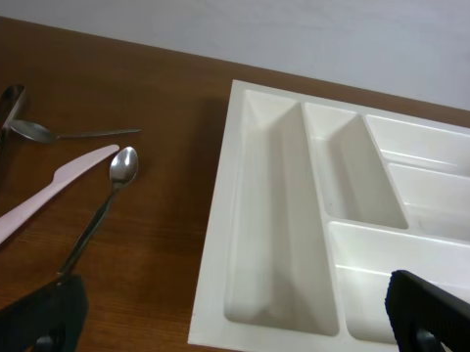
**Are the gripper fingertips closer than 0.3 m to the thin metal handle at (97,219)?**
Yep

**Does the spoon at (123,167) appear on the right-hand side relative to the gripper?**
Nope

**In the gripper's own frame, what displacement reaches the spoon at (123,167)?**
Left: 0.111 m, down: 0.055 m, forward: 0.209 m

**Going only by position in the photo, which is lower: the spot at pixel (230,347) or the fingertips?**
The spot at pixel (230,347)

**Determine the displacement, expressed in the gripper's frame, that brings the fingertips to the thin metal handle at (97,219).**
Left: 0.123 m, down: 0.082 m, forward: 0.160 m

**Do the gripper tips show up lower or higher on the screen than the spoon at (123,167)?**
Lower

